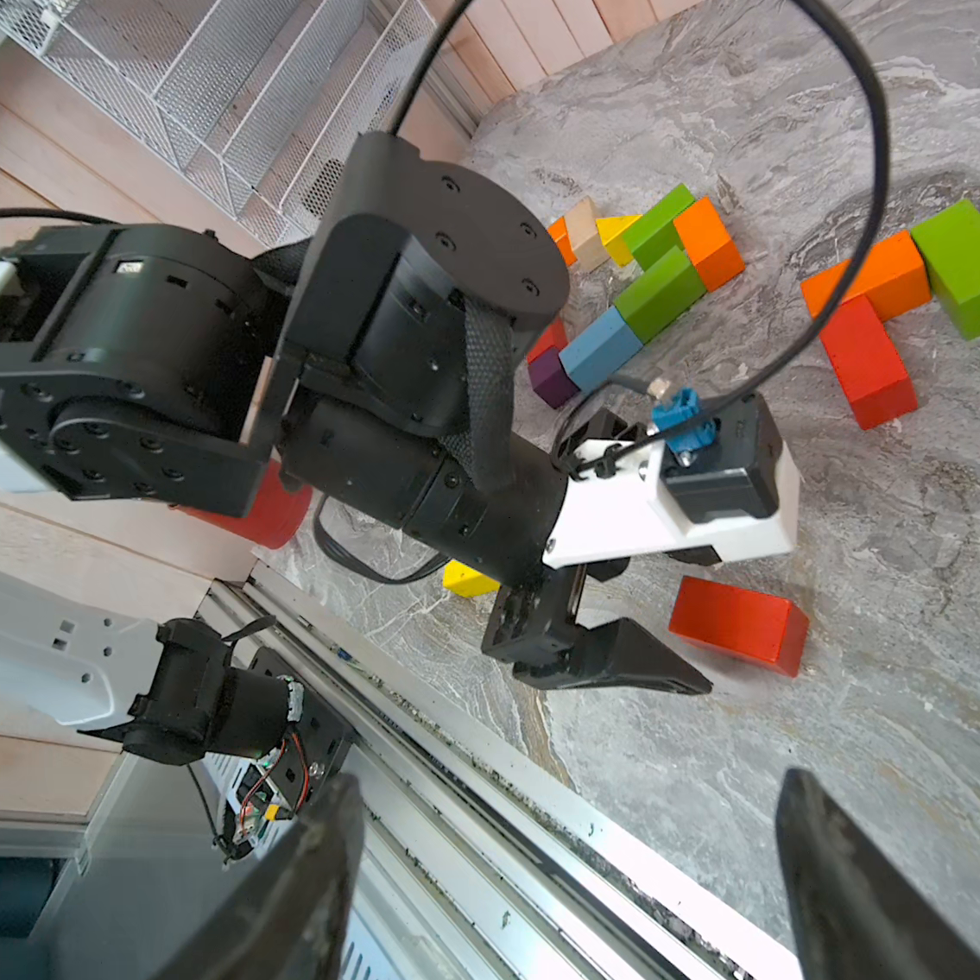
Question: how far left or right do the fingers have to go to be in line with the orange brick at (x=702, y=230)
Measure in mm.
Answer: Just about 91 millimeters right.

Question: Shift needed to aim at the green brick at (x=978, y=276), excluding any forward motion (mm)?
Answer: That's 198 millimeters right and 43 millimeters up.

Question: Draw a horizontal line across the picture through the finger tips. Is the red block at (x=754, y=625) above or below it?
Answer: The red block at (x=754, y=625) appears above the finger tips in the picture.

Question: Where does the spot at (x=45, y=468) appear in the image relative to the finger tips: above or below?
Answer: The spot at (x=45, y=468) appears above the finger tips in the image.

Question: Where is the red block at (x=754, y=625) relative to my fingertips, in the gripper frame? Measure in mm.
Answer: Move 86 millimeters right, 98 millimeters down and 160 millimeters forward.

